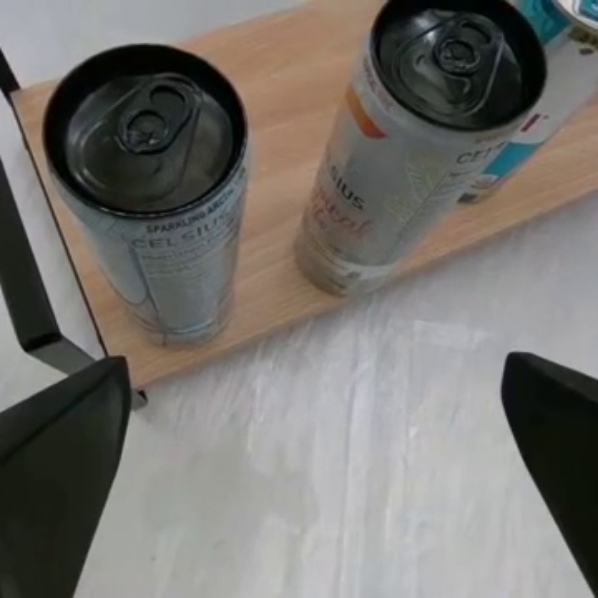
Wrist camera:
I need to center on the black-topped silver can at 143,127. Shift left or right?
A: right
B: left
B: left
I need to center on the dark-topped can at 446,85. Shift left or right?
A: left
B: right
B: right
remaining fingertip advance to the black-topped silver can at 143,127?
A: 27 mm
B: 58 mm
B: 58 mm
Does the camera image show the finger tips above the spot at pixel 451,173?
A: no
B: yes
A: no
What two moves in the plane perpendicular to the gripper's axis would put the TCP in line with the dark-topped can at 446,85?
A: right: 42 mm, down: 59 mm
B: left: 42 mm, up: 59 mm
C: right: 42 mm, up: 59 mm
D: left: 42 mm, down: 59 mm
C: right: 42 mm, up: 59 mm
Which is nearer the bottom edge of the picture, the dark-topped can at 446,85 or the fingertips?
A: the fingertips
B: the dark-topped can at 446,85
A: the fingertips
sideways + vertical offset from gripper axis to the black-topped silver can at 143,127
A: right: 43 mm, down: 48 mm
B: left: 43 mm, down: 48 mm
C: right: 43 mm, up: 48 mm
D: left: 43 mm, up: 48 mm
D: left: 43 mm, up: 48 mm
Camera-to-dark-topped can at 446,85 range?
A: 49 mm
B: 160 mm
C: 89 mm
B: 160 mm
